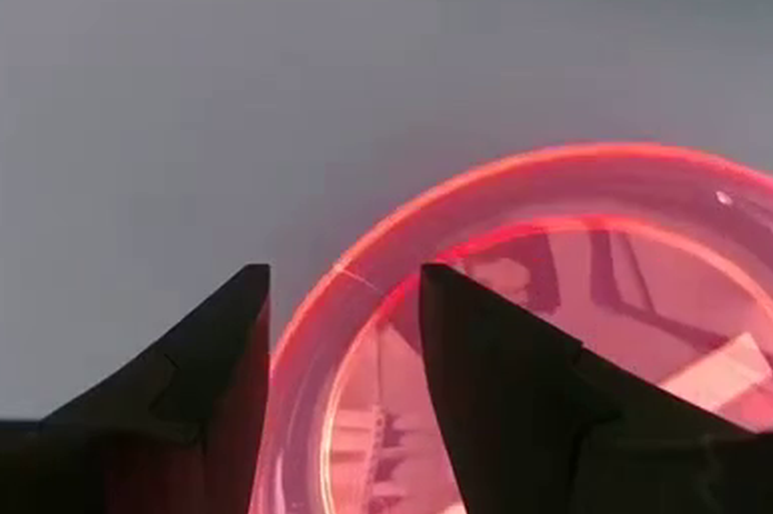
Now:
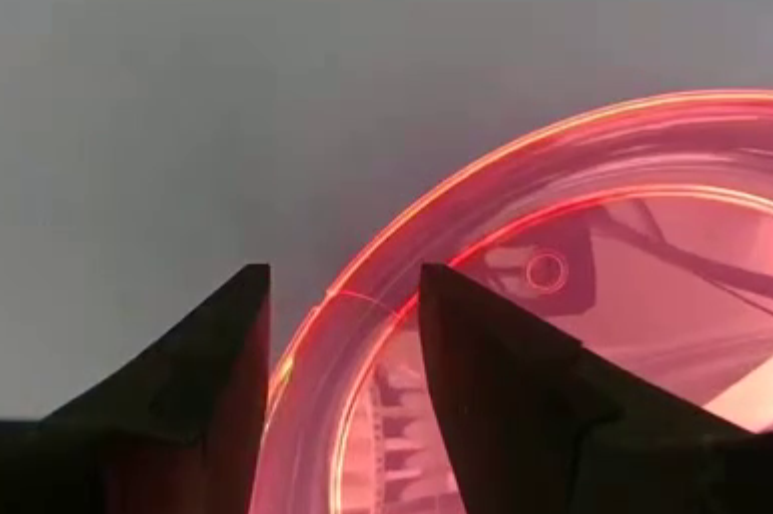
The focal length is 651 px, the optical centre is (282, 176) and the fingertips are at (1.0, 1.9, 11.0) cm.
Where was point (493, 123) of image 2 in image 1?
[470, 148]
